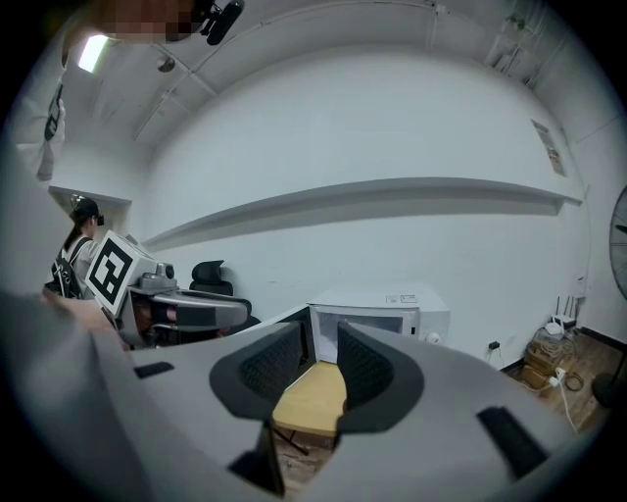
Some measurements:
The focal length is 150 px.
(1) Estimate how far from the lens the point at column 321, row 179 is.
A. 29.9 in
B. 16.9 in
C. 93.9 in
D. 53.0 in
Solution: A.
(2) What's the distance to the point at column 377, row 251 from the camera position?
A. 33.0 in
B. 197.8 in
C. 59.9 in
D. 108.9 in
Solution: A.
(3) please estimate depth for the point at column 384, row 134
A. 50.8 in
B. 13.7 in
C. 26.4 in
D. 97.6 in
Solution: C.
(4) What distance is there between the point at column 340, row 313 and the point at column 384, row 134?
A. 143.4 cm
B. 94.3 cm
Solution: B.
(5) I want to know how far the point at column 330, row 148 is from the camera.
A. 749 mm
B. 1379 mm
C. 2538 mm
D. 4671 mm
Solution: A.
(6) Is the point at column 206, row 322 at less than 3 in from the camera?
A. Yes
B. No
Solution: B.
